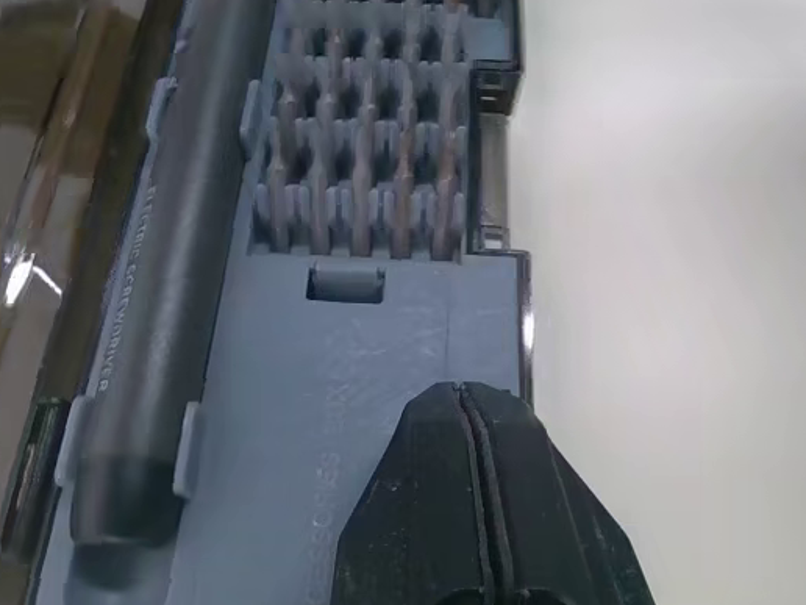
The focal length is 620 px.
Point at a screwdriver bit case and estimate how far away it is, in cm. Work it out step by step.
Location: (367, 291)
Opposite edges: (109, 286), (529, 397)
Apparent size = √((529 - 109)² + (397 - 286)²) = 434 px
Actual size ≈ 7.4 cm
Depth = focal length · actual size / apparent size = 620 · 7.4 / 434 = 10.6 cm
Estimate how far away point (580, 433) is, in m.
0.113
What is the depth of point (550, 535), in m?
0.061
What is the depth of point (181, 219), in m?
0.106
